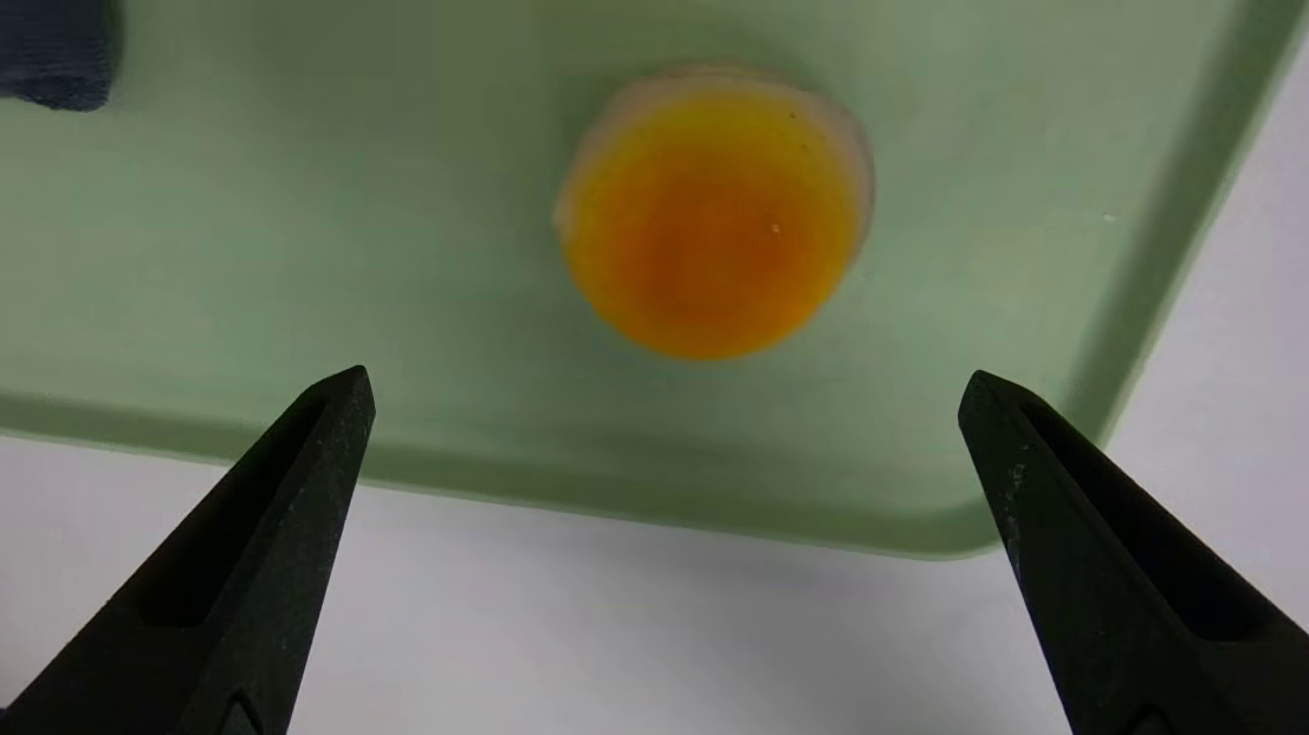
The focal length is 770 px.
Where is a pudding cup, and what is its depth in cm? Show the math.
Pixel: (712, 210)
Edges: (657, 352), (766, 79)
Apparent size = √((766 - 657)² + (352 - 79)²) = 294 px
Real size ≈ 5.4 cm
Depth = focal length · real size / apparent size = 770 · 5.4 / 294 = 14.1 cm
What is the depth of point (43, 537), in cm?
25.2
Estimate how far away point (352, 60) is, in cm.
17.2
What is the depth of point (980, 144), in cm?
16.8
